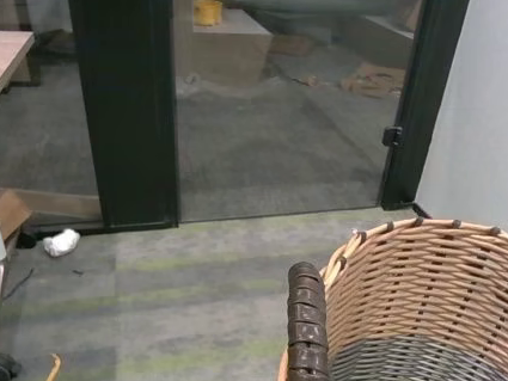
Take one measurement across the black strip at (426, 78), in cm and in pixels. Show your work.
Real span ≈ 15.6 cm
Opposite edges: (406, 74), (444, 83)
Apparent span = √((444 − 406)² + (83 − 74)²) = 39 px
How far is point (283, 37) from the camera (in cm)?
160.6
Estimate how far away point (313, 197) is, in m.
2.032
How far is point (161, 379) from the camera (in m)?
1.273
